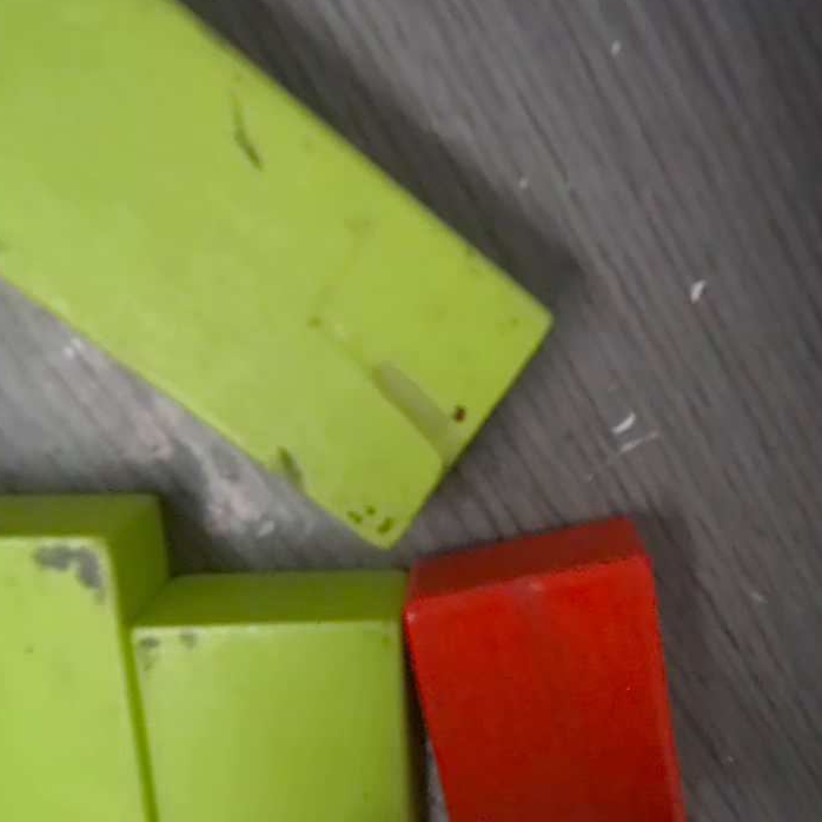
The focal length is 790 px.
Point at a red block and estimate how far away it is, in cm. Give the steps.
Pixel: (535, 637)
Opposite edges: (444, 796), (675, 751)
Span in the image = sqrt((675 - 444)^2 + (796 - 751)^2) = 235 px
Real span ≈ 2.8 cm
Distance from the camera = focal length * real span / span in the image = 790 * 2.8 / 235 = 9.4 cm
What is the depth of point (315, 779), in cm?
9.2
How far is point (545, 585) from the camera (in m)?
0.088
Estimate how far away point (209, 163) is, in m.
0.073
